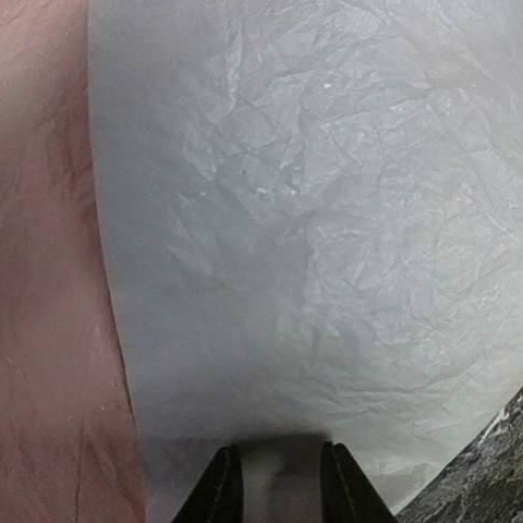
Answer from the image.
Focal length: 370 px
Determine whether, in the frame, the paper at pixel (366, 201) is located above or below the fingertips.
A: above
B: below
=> A
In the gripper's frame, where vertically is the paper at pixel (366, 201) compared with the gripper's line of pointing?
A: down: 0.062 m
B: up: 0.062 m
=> B
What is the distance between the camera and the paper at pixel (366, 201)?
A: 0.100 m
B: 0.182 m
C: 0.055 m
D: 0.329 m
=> A
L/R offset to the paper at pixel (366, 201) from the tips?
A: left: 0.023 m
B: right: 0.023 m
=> B
